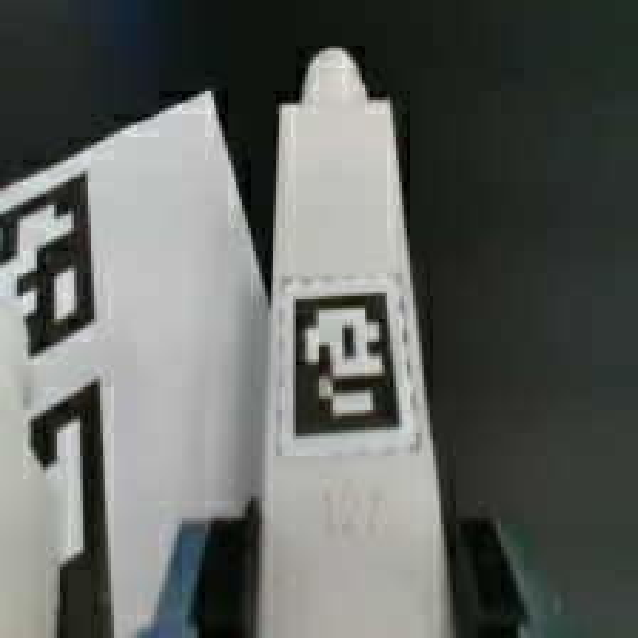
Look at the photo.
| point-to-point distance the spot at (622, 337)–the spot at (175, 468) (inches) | 4.9 |
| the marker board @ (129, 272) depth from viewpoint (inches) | 5.9 |
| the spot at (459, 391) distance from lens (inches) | 4.8 |
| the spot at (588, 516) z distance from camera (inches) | 4.2 |
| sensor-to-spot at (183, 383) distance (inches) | 5.1 |
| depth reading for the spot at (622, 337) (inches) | 4.9 |
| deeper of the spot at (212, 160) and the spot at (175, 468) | spot at (212, 160) |
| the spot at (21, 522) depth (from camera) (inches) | 3.8 |
